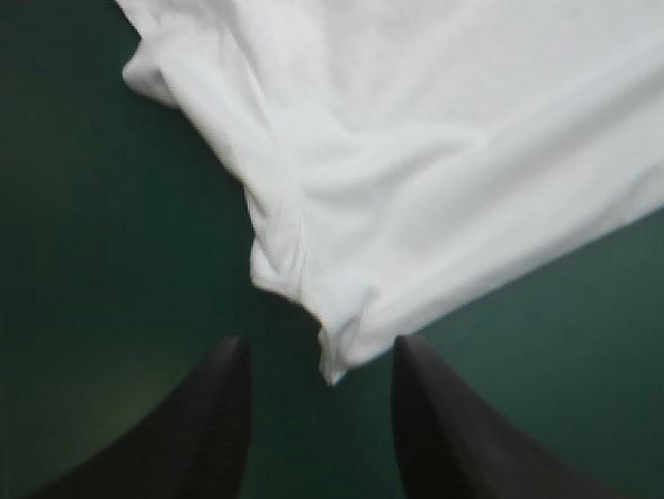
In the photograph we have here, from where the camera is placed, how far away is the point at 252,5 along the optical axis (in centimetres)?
36.5

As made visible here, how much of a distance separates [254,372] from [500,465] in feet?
0.884

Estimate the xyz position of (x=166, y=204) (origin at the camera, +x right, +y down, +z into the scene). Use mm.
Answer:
(-104, -28, 347)

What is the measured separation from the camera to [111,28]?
0.368 meters

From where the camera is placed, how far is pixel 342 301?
0.302 meters

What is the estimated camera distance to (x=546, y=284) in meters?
0.328

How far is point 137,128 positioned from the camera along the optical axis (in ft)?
1.165

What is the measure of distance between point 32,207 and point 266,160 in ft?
0.501

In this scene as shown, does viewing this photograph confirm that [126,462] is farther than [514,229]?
No

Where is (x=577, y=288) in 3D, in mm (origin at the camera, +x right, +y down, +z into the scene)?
(141, 22, 327)

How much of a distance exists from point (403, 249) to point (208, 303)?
0.122 m

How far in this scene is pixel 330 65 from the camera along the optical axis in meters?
0.355

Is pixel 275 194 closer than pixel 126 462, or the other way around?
pixel 126 462

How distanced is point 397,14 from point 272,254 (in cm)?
17.8

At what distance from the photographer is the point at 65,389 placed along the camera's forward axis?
0.334 metres

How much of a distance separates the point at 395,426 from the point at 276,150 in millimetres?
250

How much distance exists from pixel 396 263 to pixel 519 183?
3.45 inches

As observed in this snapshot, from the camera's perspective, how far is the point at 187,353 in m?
0.333

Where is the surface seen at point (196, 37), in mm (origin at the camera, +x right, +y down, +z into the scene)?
(-89, -139, 360)

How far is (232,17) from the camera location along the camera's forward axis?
36.4 cm
